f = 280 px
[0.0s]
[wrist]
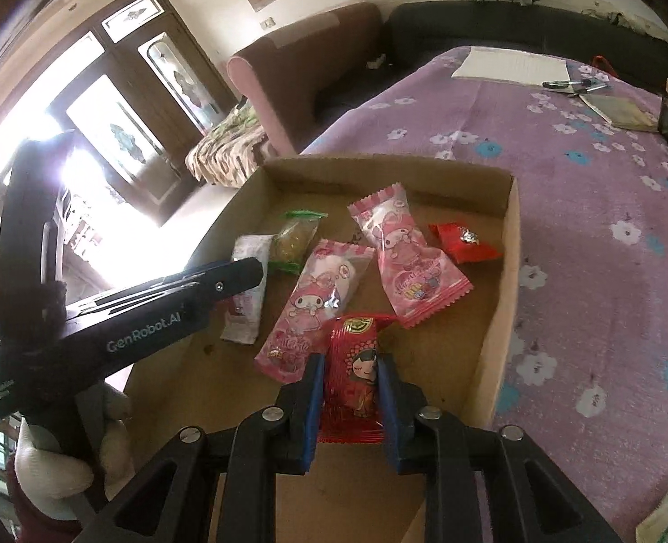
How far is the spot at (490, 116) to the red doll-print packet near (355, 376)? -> 27.9 cm.
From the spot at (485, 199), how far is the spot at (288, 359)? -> 14.9 cm.
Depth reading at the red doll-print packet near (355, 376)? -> 11.1 cm.
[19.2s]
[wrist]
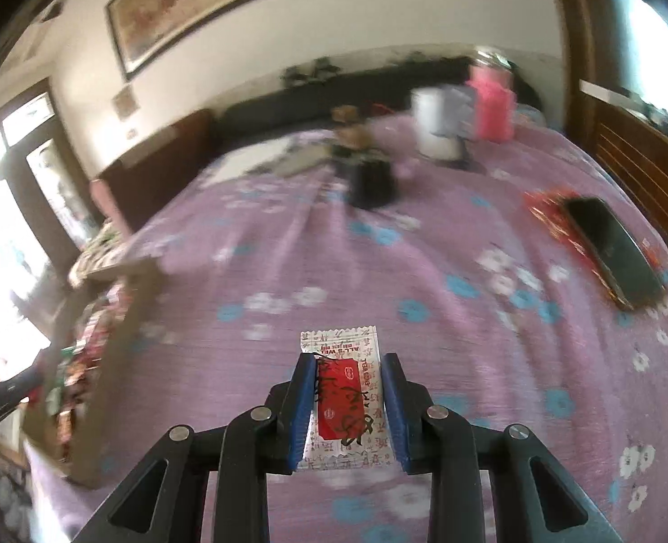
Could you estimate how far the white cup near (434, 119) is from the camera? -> 32.3 cm.
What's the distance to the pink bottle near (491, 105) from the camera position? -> 34.5 cm.
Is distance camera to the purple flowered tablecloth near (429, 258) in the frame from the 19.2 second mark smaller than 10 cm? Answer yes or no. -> No.
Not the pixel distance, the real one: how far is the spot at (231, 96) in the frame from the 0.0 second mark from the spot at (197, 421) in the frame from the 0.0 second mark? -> 330.6 cm.
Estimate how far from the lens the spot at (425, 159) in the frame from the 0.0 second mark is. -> 15.7 cm.
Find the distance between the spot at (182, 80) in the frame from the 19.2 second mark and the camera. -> 142.2 cm.
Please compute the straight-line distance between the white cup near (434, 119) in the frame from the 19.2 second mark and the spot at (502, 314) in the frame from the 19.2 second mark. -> 28.5 cm.
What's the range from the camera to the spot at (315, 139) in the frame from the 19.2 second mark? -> 55.7 cm.
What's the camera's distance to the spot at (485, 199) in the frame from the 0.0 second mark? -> 15.1 cm.
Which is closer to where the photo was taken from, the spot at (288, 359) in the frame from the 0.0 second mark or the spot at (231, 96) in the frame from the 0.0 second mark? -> The spot at (288, 359) in the frame from the 0.0 second mark.
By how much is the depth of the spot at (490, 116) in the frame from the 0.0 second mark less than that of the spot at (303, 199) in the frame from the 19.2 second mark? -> 14.4 cm.
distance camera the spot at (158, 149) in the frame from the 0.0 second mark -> 217.0 cm.
